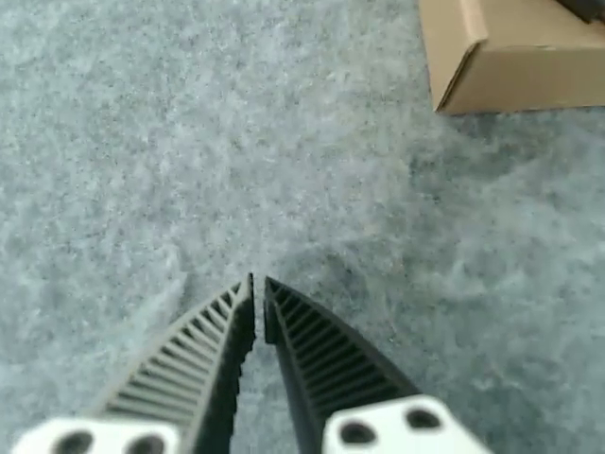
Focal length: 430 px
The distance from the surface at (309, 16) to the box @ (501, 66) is 76 mm.
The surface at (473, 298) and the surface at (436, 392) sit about 32 mm from each other.
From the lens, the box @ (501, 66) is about 127 mm away.
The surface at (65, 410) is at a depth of 141 mm.
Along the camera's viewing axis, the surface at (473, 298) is 139 mm out.
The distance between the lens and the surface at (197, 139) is 157 mm.
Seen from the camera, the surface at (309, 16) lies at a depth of 165 mm.
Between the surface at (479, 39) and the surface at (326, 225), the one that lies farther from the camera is the surface at (326, 225).
